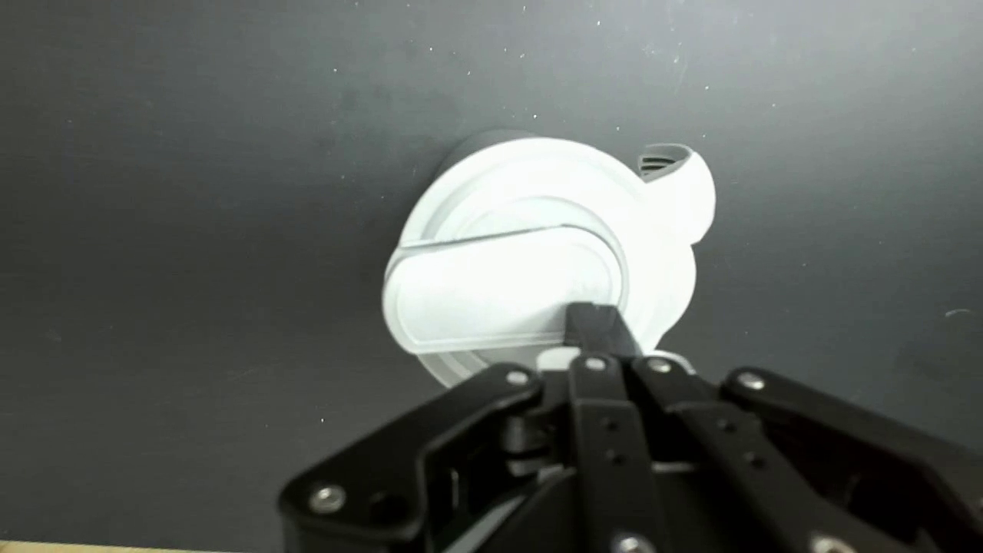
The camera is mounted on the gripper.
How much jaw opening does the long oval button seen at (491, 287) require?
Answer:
0.035 m.
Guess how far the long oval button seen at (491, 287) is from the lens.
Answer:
0.170 m.
